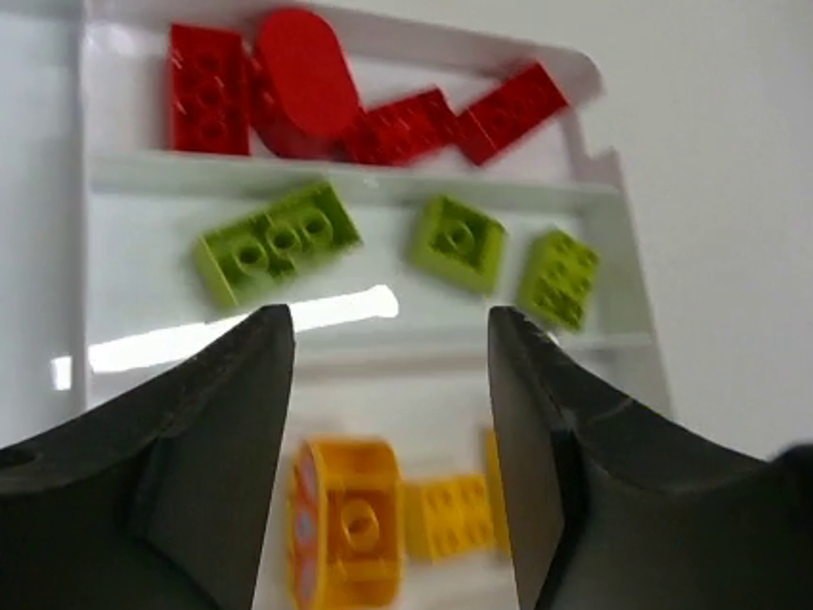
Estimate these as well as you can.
Set the gripper width for the lime green brick located at (456, 239): how wide is it?
Options: 4.4cm | 2.2cm | 1.1cm
4.4cm
